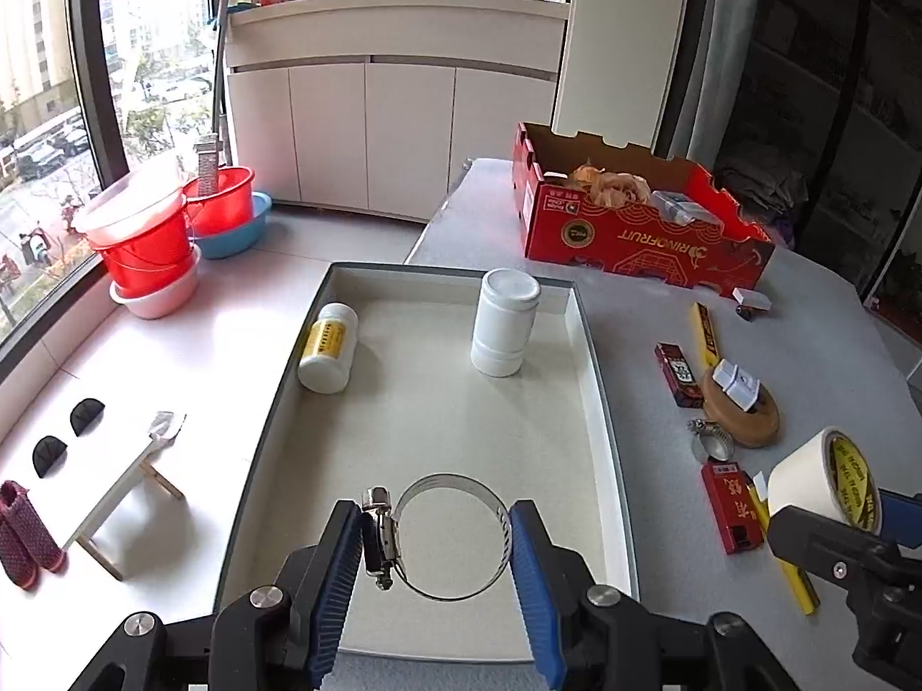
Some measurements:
Question: If you rotated this photo by 180 degrees, would the wooden disc be the higher of the two, compared with the white jar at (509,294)?
A. no B. yes
Answer: B.

Question: Would it be false to say the white jar is to the right of the wooden disc from the camera's view?
A. yes B. no
Answer: A.

Question: From the camera's view, the white jar is not on which side of the wooden disc: right or left?
A. left B. right
Answer: B.

